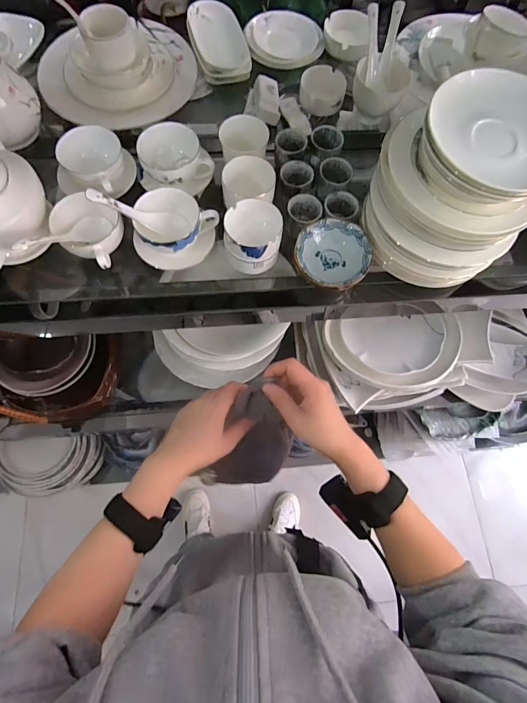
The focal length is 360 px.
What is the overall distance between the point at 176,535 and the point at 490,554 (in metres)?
1.127

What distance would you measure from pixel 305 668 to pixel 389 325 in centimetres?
58.6

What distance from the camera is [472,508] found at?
1.286 metres

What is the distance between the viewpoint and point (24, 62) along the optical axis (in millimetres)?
624

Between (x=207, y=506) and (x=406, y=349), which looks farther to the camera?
(x=207, y=506)

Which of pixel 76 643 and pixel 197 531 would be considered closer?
pixel 76 643

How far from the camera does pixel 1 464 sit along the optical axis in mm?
1018

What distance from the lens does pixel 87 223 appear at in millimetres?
498

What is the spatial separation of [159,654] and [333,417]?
0.237 metres

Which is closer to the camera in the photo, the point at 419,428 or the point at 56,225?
the point at 56,225

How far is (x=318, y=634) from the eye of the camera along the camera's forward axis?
0.223 m

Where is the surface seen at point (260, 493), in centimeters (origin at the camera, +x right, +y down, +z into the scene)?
(-1.0, 50.7, 127.4)

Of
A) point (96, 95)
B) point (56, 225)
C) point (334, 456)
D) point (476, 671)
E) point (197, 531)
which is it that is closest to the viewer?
point (476, 671)

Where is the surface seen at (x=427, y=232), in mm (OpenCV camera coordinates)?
(207, -151, 451)

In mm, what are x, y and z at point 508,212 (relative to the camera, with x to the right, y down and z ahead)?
(280, -159, 408)

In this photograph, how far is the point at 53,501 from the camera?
3.627ft

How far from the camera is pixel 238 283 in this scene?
568 millimetres

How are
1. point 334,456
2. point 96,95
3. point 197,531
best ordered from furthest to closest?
point 197,531 → point 96,95 → point 334,456

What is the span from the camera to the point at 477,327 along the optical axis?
67.4 centimetres

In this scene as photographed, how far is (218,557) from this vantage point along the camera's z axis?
461mm

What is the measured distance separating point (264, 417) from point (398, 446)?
83.8 centimetres

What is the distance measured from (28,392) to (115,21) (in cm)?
63.3

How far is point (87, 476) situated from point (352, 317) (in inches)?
38.13
